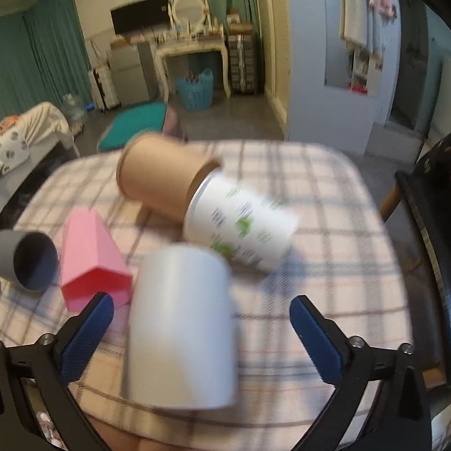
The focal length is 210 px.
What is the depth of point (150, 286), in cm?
12.9
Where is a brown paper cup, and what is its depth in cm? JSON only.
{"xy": [161, 180], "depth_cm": 19.3}
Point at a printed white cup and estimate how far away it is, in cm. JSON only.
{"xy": [239, 226], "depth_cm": 16.0}
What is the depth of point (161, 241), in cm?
23.0
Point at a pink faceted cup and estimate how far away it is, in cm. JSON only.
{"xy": [92, 257], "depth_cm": 15.3}
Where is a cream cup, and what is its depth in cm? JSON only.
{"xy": [180, 326], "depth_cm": 11.0}
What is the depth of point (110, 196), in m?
0.29
